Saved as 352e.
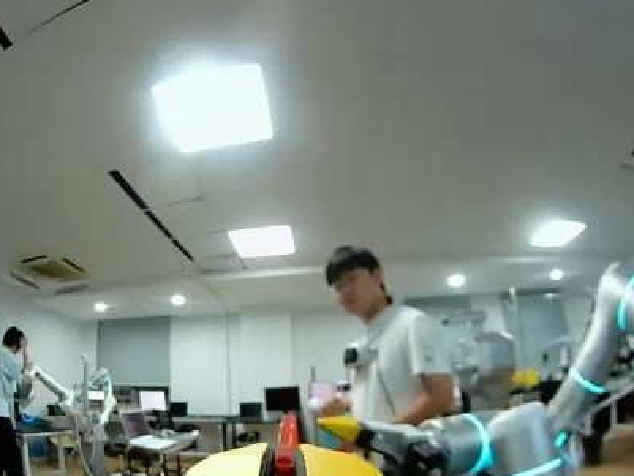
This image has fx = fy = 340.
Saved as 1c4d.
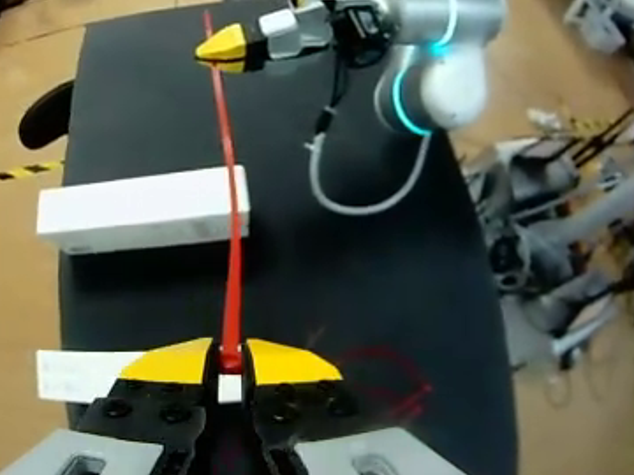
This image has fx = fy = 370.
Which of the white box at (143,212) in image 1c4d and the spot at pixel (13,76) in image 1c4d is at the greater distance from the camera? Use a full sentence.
Between the spot at pixel (13,76) in image 1c4d and the white box at (143,212) in image 1c4d, the one that lies farther from the camera is the spot at pixel (13,76) in image 1c4d.
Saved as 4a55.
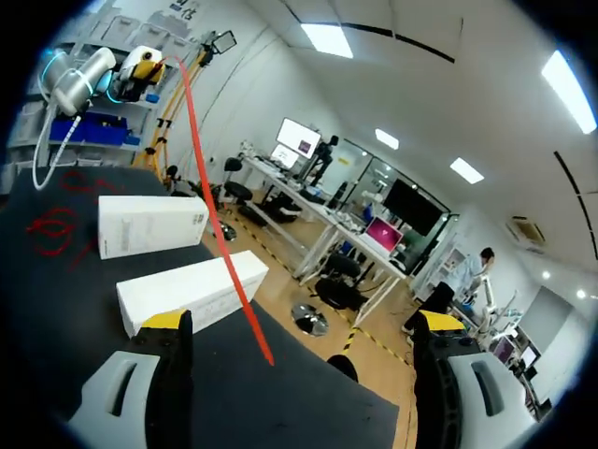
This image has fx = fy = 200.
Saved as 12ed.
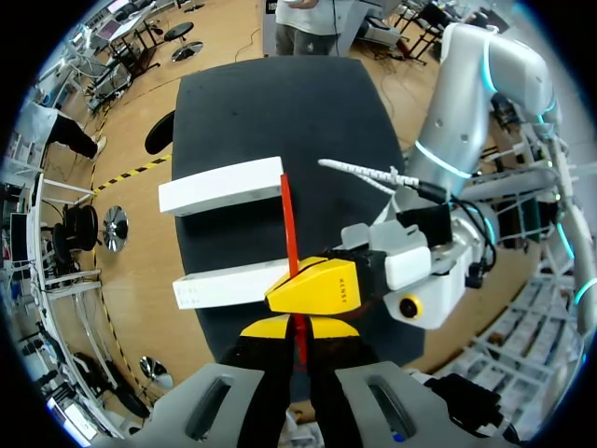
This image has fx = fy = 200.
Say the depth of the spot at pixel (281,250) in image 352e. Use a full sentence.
The camera is separated from the spot at pixel (281,250) in image 352e by 3.61 metres.
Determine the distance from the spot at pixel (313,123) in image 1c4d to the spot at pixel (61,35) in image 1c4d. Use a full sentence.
The actual distance between the spot at pixel (313,123) in image 1c4d and the spot at pixel (61,35) in image 1c4d is close to 1.86 metres.
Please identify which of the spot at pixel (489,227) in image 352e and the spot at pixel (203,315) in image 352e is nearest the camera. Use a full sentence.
Weighing the spot at pixel (489,227) in image 352e against the spot at pixel (203,315) in image 352e for camera distance, the nearer is the spot at pixel (489,227) in image 352e.
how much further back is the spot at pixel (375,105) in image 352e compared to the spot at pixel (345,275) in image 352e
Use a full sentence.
The depth of the spot at pixel (375,105) in image 352e exceeds that of the spot at pixel (345,275) in image 352e by 0.78 metres.
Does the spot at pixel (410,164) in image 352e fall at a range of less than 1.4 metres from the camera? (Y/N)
N
